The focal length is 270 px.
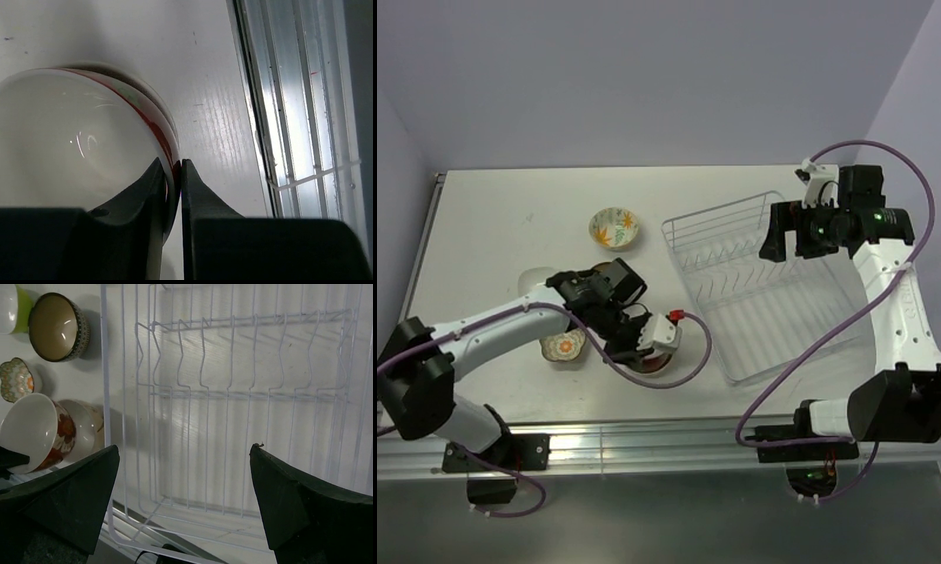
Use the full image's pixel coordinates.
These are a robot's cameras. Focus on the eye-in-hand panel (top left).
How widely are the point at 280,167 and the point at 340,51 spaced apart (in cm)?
12.0

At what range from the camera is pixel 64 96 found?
0.15m

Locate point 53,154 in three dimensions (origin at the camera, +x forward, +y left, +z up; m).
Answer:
(0.172, 0.086, -0.009)

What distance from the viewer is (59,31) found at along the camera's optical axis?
0.695ft

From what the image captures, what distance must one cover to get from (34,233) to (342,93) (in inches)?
11.12

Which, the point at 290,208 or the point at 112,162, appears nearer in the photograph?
the point at 112,162

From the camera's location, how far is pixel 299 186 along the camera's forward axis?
0.881ft

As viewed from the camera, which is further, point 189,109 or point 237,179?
point 237,179

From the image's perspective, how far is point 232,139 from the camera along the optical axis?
250 millimetres

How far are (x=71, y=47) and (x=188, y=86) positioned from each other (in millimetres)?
102

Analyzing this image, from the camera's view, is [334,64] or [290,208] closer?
[334,64]

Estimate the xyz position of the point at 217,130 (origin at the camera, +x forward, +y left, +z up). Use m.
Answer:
(0.247, -0.028, 0.008)

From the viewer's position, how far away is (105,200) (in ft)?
0.63

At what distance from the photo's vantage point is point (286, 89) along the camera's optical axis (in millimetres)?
246

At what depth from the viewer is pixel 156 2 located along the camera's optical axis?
216mm

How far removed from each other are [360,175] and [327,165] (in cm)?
4.0

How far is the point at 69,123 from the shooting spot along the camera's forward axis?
6.56 inches
